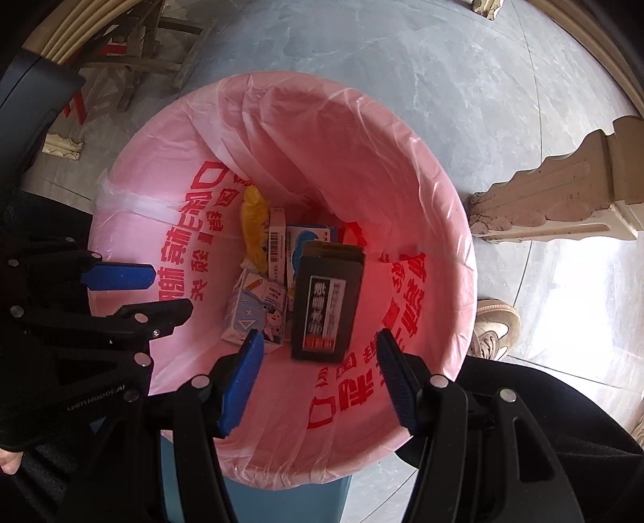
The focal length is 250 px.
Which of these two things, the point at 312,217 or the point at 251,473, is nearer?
the point at 251,473

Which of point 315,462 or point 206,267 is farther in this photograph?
point 206,267

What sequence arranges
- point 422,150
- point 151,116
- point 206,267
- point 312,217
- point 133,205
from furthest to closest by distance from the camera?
point 151,116, point 312,217, point 206,267, point 133,205, point 422,150

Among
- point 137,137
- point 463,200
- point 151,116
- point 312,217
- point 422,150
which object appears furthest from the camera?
point 151,116

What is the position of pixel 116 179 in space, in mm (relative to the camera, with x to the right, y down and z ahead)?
(-144, -66, 123)

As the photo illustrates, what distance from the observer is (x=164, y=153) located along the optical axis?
138 millimetres

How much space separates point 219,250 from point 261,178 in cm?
11.2

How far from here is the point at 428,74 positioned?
1.073 ft

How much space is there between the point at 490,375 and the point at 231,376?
20.9 cm

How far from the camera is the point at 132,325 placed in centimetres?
8.2

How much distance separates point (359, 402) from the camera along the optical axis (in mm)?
155

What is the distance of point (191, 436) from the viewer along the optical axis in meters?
0.050

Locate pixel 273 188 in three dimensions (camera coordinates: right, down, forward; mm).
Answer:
(-47, -87, 244)

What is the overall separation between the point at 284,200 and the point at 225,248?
0.094 m

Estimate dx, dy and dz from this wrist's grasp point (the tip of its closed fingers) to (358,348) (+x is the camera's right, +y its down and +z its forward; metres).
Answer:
(0.036, 0.036, 0.094)

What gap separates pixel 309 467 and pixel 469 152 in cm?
47.3

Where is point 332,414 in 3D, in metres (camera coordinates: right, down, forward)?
(0.010, 0.104, 0.158)

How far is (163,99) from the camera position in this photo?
1.348 feet

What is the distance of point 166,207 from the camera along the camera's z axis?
18.1cm

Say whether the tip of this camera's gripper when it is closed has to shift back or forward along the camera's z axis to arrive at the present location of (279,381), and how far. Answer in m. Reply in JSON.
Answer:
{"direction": "forward", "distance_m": 0.102}

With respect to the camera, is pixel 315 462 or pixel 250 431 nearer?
pixel 315 462

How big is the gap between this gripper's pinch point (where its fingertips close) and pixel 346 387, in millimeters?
77

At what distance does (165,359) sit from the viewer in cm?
18.2

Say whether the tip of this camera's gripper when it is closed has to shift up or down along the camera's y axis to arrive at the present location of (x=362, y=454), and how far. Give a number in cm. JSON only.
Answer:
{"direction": "down", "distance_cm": 6.6}

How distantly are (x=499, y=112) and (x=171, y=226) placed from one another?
0.575m

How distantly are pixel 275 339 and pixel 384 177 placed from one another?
8.22 inches

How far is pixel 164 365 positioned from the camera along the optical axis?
17.7cm
